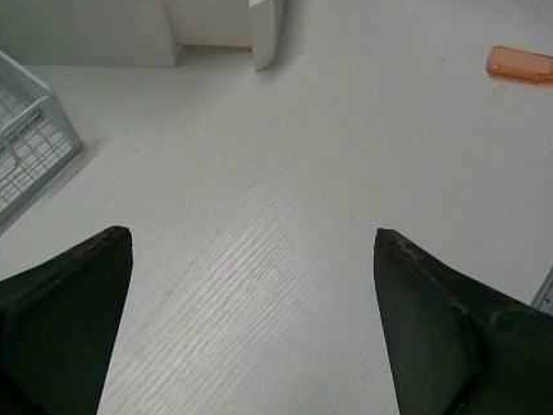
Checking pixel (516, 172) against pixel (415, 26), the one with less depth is pixel (516, 172).
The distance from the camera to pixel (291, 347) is 13.5 inches.
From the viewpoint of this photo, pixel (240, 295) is 14.0 inches away.
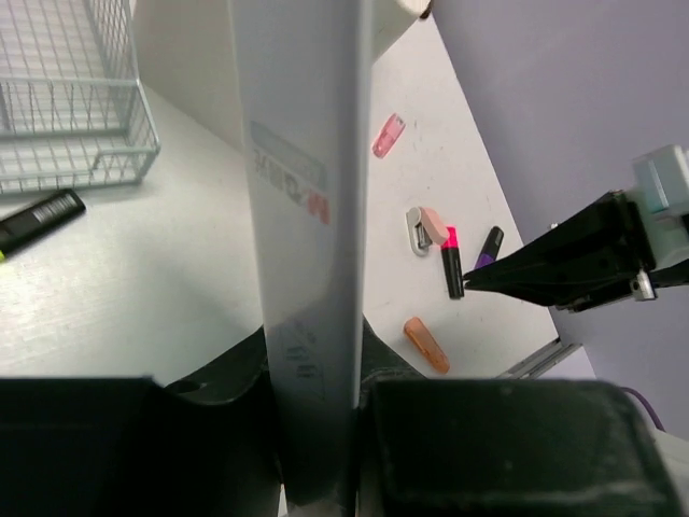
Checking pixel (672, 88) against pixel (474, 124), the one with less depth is pixel (672, 88).
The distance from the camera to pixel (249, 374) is 3.2 inches.
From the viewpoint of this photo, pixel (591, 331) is 29.1 inches away.
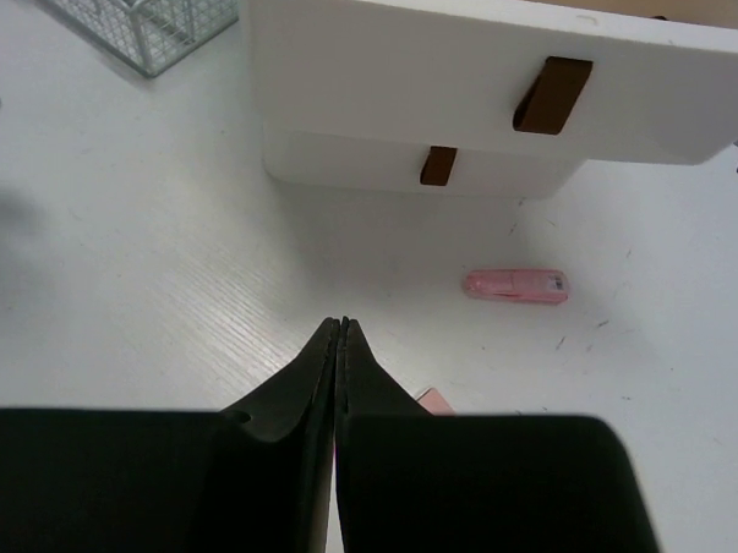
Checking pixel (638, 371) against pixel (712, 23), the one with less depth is pixel (712, 23).
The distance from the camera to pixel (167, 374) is 12.6 inches.
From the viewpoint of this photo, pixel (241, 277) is 14.0 inches away.
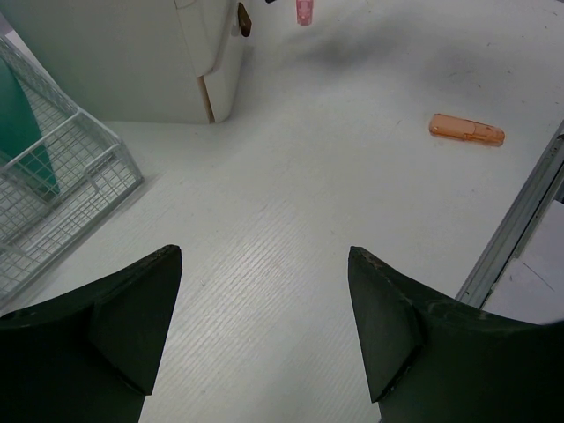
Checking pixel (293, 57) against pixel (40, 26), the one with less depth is pixel (40, 26).
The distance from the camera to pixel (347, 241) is 14.3 inches.
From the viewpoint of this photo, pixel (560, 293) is 13.0 inches away.
